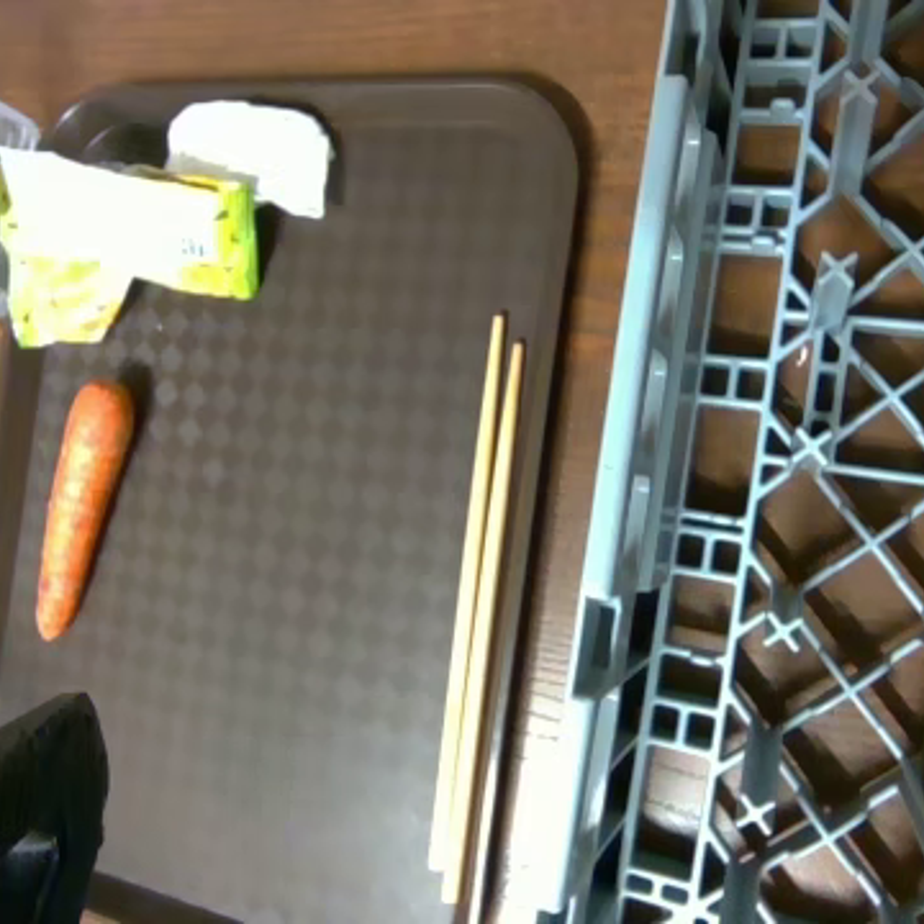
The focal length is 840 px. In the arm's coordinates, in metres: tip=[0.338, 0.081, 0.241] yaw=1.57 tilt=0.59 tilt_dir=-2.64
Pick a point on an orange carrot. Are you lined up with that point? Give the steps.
Orange carrot: pixel (101, 411)
Spot straight below the gripper: (716, 596)
Gap right in the image ≈ -0.285 m
Gap up in the image ≈ 0.080 m
Image right, in the arm's axes = (cos(yaw), sin(yaw)) = (cos(1.57), sin(1.57)) = (0.001, 1.000)
Image up, in the arm's axes = (-sin(yaw), cos(yaw)) = (-1.000, 0.001)
Move = gap right · image right + gap up · image up = -0.285 · (0.001, 1.000) + 0.080 · (-1.000, 0.001) = (-0.080, -0.285) m
New position = tip + move = (0.338, 0.081) + (-0.080, -0.285) = (0.258, -0.204) m
Distance to move = √((-0.080)² + (-0.285)²) = 0.296 m
Lined up (within 0.02 m)? 0.296 ≥ 0.02, so no
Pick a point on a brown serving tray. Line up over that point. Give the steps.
Brown serving tray: pixel (255, 650)
Spot straight below the gripper: (716, 596)
Gap right in the image ≈ -0.214 m
Gap up in the image ≈ -0.032 m
Image right, in the arm's axes = (cos(yaw), sin(yaw)) = (cos(1.57), sin(1.57)) = (0.001, 1.000)
Image up, in the arm's axes = (-sin(yaw), cos(yaw)) = (-1.000, 0.001)
Move = gap right · image right + gap up · image up = -0.214 · (0.001, 1.000) + (-0.032) · (-1.000, 0.001) = (0.032, -0.214) m
New position = tip + move = (0.338, 0.081) + (0.032, -0.214) = (0.370, -0.133) m
Distance to move = √(0.032² + (-0.214)²) = 0.216 m
Lined up already (within 0.02 m)? 0.216 ≥ 0.02, so no
